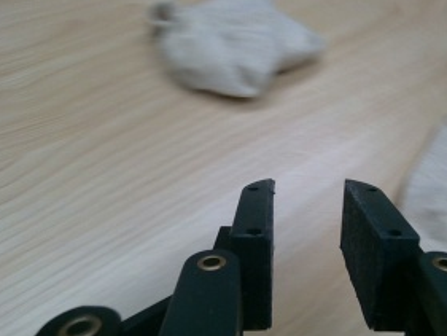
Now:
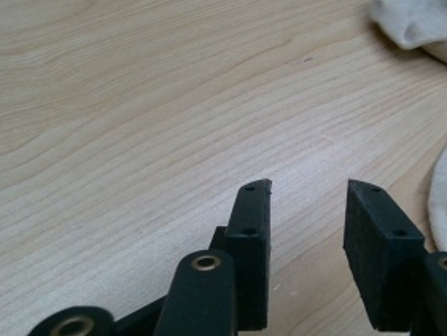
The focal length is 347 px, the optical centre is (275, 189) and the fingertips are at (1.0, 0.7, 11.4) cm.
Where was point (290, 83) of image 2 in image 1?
[268, 98]
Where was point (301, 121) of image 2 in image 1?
[277, 137]
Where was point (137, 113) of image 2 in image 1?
[117, 133]
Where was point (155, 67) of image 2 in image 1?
[134, 87]
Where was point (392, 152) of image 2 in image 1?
[368, 165]
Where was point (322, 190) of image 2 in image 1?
[301, 202]
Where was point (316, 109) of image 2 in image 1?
[293, 123]
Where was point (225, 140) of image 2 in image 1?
[202, 158]
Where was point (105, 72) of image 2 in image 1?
[86, 93]
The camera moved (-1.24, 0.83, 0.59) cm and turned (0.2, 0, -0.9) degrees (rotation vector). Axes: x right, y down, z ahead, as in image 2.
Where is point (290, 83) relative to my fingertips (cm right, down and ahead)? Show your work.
Same point in image 1: (268, 98)
Lens distortion: small
Corrected for the turn = (268, 98) rotated by (-0.2, 0, 0.9) degrees = (269, 99)
Parallax in x = 269 − 290 = -21 px
Pixels from centre = 269 − 275 = -6 px
Depth = (focal length × move right − pixels from centre × move ahead) ÷ parallax = (347 × (-1.24) − (-6) × 0.59) ÷ (-21) = (-430.28 − (-3.54)) ÷ (-21) = -426.74 ÷ (-21) = 20.3 cm
Right of the camera = (x − centre x) × depth ÷ focal length = (290 − 275) × 20.3 ÷ 347 = 0.9 cm
Down from the camera = (y − centre y) × depth ÷ focal length = (83 − 189) × 20.3 ÷ 347 = -6.2 cm
From the fingertips = (right, down, depth) − fingertips = (0.9, -6.2, 20.3) − (1.0, 0.7, 11.4) = (-0.1, -6.9, 8.9) cm
If I closed now, would that point be between the fingertips? no
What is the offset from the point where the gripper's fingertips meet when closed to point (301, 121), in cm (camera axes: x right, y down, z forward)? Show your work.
Same point in image 1: (277, 137)
Lens distortion: small
Corrected for the turn = (277, 137) rotated by (-0.2, 0, 0.9) degrees = (278, 138)
Parallax in x = 278 − 301 = -23 px
Pixels from centre = 278 − 275 = 3 px
Depth = (focal length × move right − pixels from centre × move ahead) ÷ parallax = (347 × (-1.24) − 3 × 0.59) ÷ (-23) = (-430.28 − 1.77) ÷ (-23) = -432.05 ÷ (-23) = 18.8 cm
Right of the camera = (x − centre x) × depth ÷ focal length = (301 − 275) × 18.8 ÷ 347 = 1.4 cm
Down from the camera = (y − centre y) × depth ÷ focal length = (121 − 189) × 18.8 ÷ 347 = -3.7 cm
From the fingertips = (right, down, depth) − fingertips = (1.4, -3.7, 18.8) − (1.0, 0.7, 11.4) = (0.4, -4.4, 7.4) cm
If I closed now, would that point be between the fingertips? no
